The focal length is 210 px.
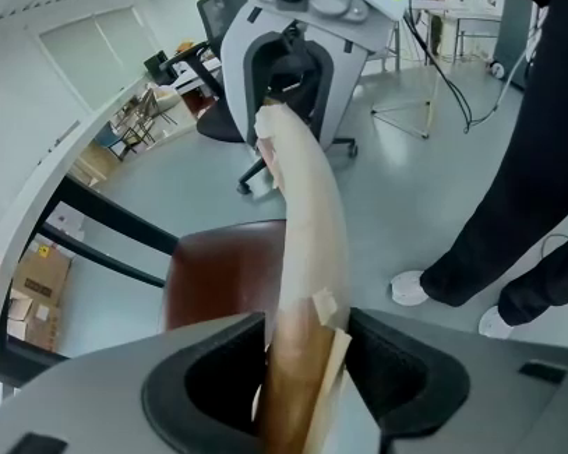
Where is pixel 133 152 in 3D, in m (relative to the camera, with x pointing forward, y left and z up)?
(2.771, 2.334, 1.094)

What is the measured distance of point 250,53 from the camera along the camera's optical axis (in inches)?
5.01

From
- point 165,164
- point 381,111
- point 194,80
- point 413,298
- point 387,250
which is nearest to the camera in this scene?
point 413,298

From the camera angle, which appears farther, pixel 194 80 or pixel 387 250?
pixel 194 80

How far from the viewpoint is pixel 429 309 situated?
608mm

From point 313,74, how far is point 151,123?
3.78 m

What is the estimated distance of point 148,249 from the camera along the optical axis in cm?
124.2

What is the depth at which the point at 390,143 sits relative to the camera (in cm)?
102.5

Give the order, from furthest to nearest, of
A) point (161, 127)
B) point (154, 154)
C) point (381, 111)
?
point (161, 127) → point (154, 154) → point (381, 111)

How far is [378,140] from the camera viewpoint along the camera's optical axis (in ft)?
3.48

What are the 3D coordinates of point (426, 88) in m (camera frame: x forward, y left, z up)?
(1.182, -1.061, 1.039)

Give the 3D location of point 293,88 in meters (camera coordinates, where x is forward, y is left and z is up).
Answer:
(0.737, -0.031, 0.550)

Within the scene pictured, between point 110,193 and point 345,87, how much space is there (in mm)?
2729

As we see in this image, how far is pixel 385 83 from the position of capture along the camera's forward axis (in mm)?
1350

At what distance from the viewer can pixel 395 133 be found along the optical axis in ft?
3.44

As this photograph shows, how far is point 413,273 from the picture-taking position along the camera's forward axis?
0.66 metres

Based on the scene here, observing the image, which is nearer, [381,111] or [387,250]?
[387,250]

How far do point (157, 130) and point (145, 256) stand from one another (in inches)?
108.83

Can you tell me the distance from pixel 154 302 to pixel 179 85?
5.435ft

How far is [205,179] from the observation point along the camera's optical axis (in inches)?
55.60

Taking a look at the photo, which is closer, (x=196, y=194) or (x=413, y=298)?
(x=413, y=298)

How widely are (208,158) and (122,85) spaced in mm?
3744

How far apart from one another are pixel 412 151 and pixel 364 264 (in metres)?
0.68
